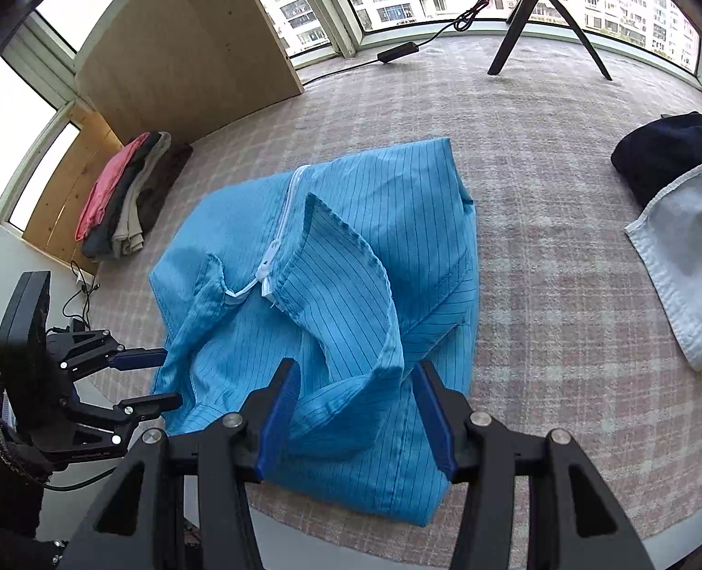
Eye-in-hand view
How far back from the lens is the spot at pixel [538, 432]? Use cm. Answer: It's 14.7 centimetres away.
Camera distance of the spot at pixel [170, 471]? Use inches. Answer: Looks like 2.4 inches.
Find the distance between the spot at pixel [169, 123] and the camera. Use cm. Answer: Somewhere near 49.8 centimetres.
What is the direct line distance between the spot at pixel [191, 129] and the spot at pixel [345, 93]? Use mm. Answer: Roughly 391 millimetres in a straight line.
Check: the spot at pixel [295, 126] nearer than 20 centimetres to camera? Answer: No.
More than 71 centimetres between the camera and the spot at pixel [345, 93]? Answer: No.
